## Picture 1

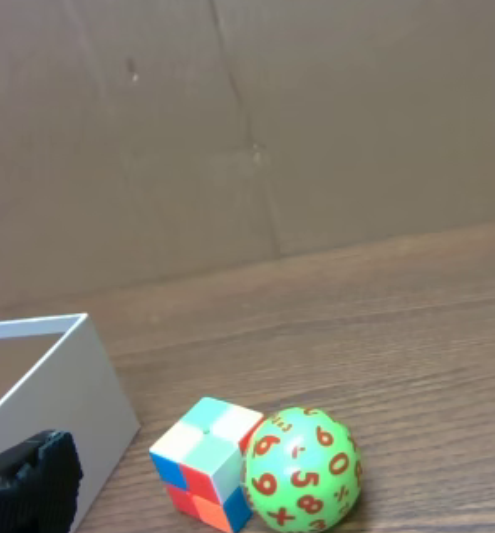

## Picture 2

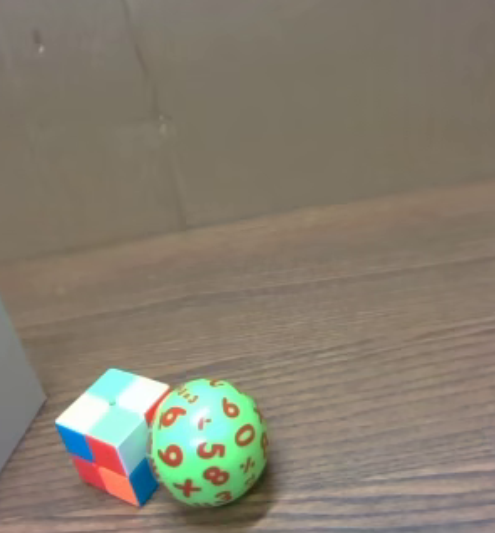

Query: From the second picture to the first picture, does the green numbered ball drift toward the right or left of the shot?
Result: right
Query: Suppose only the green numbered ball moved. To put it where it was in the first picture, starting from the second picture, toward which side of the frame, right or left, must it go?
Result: right
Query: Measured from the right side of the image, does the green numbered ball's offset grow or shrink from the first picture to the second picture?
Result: grow
